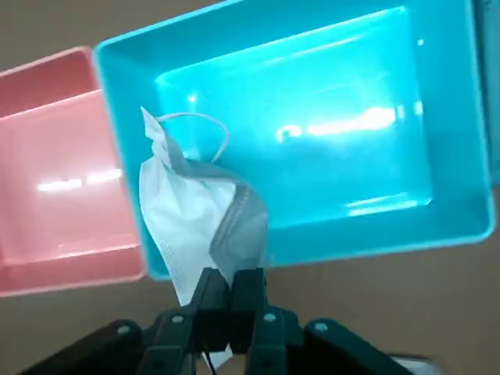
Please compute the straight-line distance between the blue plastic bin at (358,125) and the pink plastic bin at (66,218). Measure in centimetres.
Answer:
about 42.6 centimeters
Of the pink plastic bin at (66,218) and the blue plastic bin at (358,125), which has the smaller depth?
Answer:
the blue plastic bin
